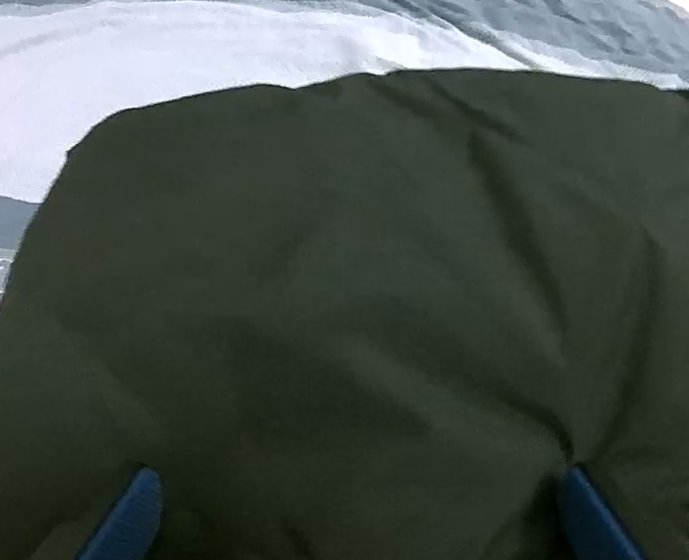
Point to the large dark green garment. column 453, row 289
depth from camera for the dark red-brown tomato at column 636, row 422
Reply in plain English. I can't see the dark red-brown tomato here.
